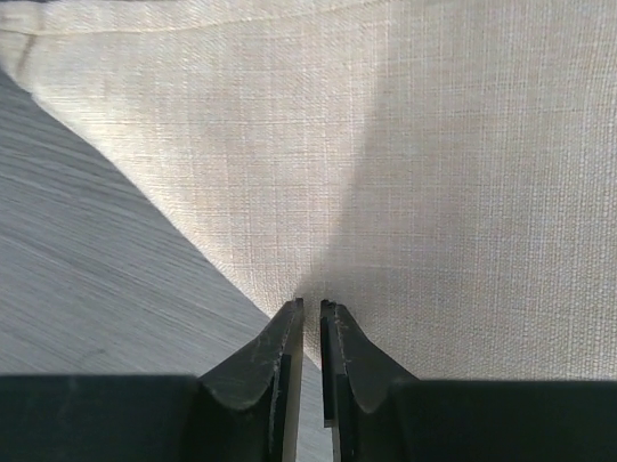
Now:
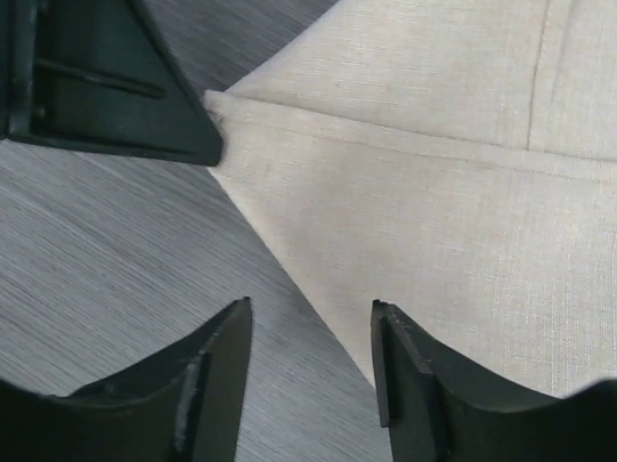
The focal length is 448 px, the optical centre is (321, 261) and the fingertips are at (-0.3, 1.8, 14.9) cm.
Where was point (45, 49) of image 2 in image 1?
out of view
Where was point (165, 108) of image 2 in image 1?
out of view
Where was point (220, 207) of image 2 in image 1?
[130, 192]
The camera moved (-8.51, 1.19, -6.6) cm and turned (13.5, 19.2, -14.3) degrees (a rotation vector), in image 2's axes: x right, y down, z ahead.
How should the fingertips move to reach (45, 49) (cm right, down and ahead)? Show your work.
In image 1: out of view, so can't triangulate
Depth ≈ 13.1 cm
Right of the camera ≈ -8.2 cm
Down from the camera ≈ -6.3 cm
From the fingertips = (right, down, depth) − fingertips = (-8.2, -6.3, 13.1) − (-0.3, 1.8, 14.9) = (-7.9, -8.1, -1.8) cm
If I closed now, would that point be between the fingertips? no
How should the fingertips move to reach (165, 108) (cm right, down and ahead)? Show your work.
In image 1: out of view, so can't triangulate
Depth ≈ 16.9 cm
Right of the camera = (x − centre x) × depth / focal length = (165 − 321) × 16.9 / 448 = -5.9 cm
Down from the camera = (y − centre y) × depth / focal length = (108 − 261) × 16.9 / 448 = -5.8 cm
From the fingertips = (right, down, depth) − fingertips = (-5.9, -5.8, 16.9) − (-0.3, 1.8, 14.9) = (-5.6, -7.6, 2.0) cm
If I closed now, would that point be between the fingertips? no
